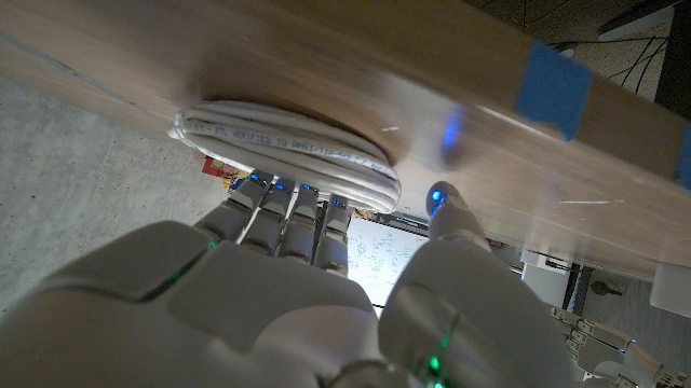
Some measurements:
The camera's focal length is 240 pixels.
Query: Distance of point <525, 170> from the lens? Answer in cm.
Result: Estimated at 11cm.
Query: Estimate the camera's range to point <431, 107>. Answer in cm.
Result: Its depth is about 8cm.
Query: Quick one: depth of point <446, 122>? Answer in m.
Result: Roughly 0.09m.
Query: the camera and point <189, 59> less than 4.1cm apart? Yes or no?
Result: No.
